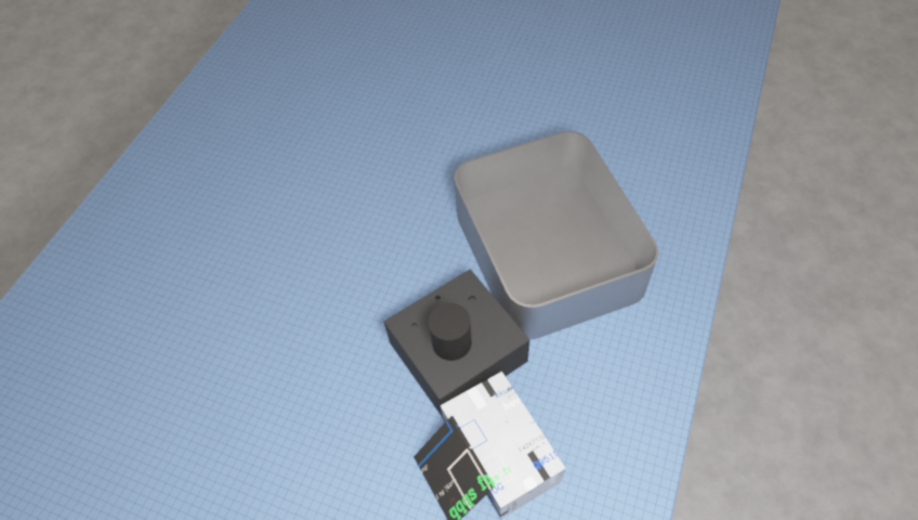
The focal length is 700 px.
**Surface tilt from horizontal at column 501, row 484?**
About 0°.

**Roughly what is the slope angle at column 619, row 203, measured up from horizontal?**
About 89°.

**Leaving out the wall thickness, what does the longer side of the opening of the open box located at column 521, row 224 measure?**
About 237 mm.

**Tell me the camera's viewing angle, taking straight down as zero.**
About 33°.

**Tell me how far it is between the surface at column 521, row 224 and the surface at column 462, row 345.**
About 259 mm.

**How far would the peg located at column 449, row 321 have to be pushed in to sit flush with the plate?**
About 53 mm.

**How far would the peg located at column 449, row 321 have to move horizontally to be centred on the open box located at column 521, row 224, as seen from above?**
About 214 mm.

